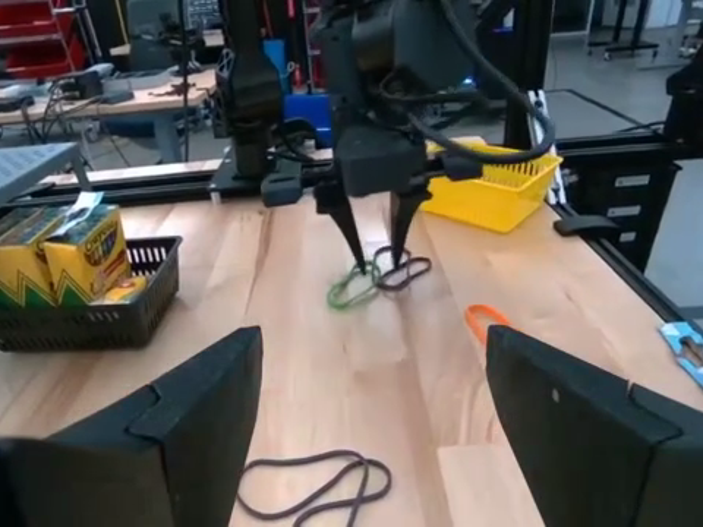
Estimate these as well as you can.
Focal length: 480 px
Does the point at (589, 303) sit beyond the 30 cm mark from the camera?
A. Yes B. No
A
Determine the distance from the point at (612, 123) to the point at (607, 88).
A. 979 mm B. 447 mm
A
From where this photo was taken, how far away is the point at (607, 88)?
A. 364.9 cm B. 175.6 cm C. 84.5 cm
A
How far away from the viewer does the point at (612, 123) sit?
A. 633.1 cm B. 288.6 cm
B
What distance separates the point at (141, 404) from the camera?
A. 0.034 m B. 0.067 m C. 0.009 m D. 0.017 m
B
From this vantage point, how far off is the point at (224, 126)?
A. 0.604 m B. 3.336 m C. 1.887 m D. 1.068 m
A
